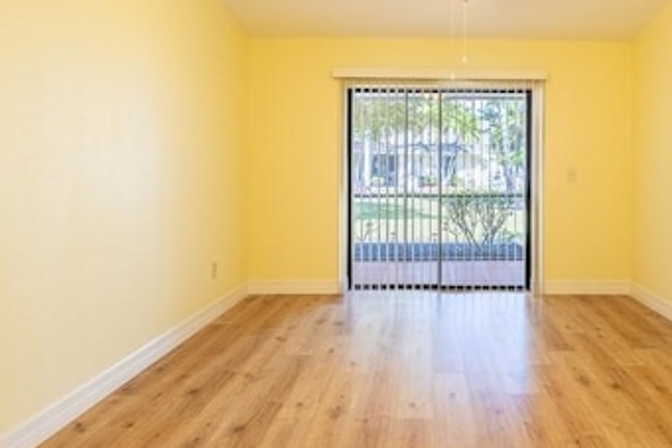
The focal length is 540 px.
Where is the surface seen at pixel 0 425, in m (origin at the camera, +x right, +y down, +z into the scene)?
(-1.20, 0.72, 2.36)

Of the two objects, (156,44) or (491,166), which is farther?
(491,166)

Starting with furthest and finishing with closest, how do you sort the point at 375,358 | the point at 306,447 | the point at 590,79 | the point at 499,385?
the point at 590,79 > the point at 375,358 > the point at 499,385 > the point at 306,447

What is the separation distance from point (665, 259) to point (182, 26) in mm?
3934

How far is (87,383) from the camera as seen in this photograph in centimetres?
287

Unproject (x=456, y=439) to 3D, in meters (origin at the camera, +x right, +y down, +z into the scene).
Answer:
(0.51, 0.88, 2.27)

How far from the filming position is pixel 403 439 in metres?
2.30

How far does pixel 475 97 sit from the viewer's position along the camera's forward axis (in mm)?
4842

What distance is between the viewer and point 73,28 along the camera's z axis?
2.64m

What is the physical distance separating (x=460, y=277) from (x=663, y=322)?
1.90 m

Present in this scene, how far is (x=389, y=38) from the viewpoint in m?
4.76

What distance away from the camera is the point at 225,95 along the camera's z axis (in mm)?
4532

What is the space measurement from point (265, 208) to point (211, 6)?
182 cm

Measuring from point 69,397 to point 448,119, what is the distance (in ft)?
11.7

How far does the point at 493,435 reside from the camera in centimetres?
227

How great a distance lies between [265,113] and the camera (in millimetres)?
5063

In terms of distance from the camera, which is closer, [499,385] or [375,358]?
[499,385]

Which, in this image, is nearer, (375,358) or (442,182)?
(375,358)

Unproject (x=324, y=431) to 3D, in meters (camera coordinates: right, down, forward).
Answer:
(-0.02, 0.86, 2.43)

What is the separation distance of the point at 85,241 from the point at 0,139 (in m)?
0.69

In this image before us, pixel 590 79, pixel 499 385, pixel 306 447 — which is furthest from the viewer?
pixel 590 79

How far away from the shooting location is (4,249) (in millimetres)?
2334

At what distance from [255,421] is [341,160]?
284 centimetres
